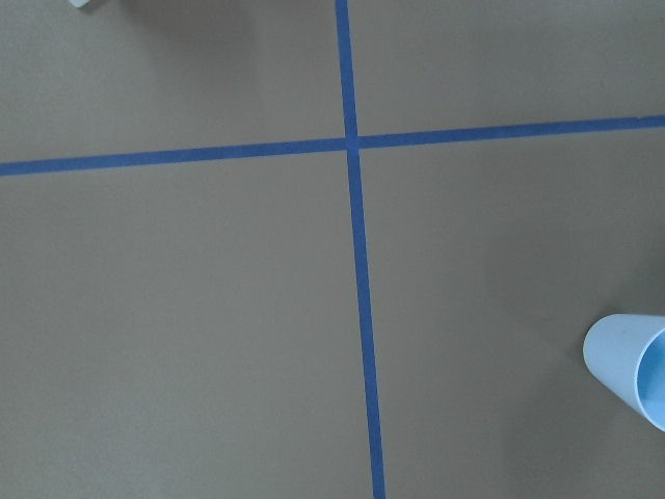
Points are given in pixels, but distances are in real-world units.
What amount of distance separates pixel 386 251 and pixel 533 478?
0.226 meters

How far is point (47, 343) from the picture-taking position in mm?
385

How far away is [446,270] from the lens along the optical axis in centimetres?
39.1

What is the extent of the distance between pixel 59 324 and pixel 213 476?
173 millimetres

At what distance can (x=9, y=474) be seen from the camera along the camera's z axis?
38.8 cm

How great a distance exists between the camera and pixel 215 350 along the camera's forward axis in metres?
0.388

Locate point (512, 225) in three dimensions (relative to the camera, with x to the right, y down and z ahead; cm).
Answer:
(14.5, -2.2, 39.1)

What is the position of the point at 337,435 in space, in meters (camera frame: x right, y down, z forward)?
(0.003, 0.149, 0.394)

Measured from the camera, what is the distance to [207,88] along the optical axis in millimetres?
380

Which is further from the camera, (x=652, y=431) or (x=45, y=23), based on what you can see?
(x=652, y=431)

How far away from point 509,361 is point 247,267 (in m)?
0.226

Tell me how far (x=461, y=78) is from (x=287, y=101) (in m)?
0.140

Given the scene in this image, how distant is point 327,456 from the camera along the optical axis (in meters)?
0.394

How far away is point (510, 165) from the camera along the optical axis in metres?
0.389

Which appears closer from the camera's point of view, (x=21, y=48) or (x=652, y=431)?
(x=21, y=48)

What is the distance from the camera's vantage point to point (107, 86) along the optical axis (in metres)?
0.378

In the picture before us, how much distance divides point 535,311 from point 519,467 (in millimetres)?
130

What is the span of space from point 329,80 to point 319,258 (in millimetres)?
141

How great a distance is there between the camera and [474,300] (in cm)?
39.2

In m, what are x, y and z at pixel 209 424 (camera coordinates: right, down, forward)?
(-0.100, 0.139, 0.391)
